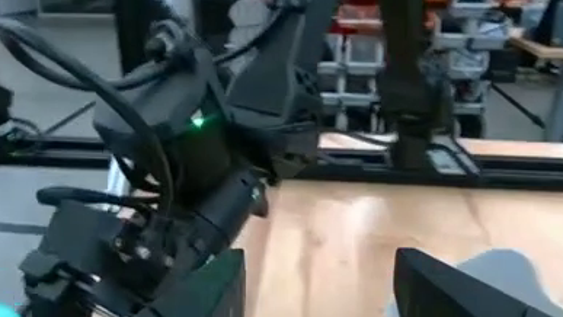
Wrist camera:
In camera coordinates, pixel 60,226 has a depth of 25 centimetres.
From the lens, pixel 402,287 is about 10 centimetres away.
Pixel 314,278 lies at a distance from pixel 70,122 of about 334 centimetres.
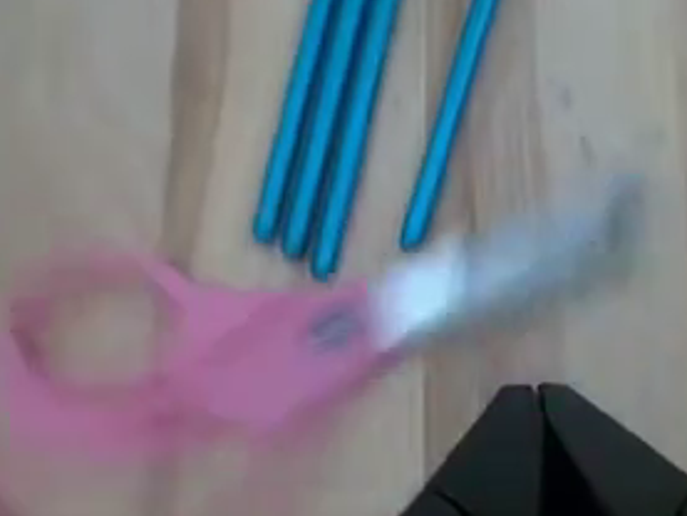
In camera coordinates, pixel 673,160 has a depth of 13 centimetres.
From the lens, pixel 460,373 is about 13 centimetres away.
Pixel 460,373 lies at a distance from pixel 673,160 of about 5 centimetres.
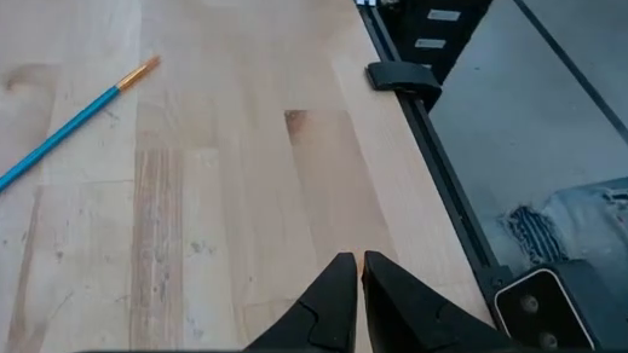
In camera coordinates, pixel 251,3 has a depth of 34 centimetres.
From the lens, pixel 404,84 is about 31 centimetres away.
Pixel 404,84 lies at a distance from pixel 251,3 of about 15 centimetres.
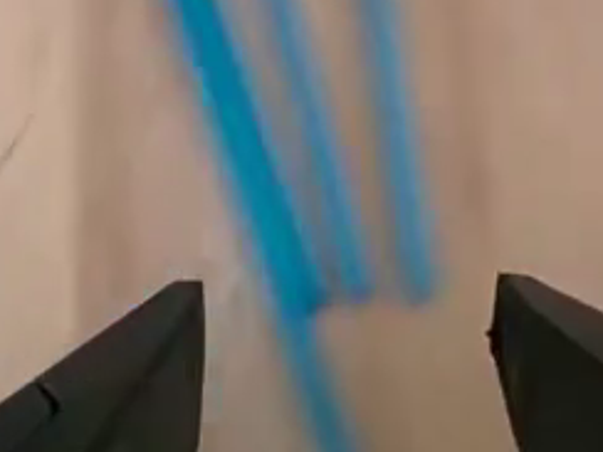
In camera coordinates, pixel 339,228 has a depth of 15 centimetres.
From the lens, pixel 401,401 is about 14 centimetres away.
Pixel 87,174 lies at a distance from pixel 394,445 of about 7 centimetres.
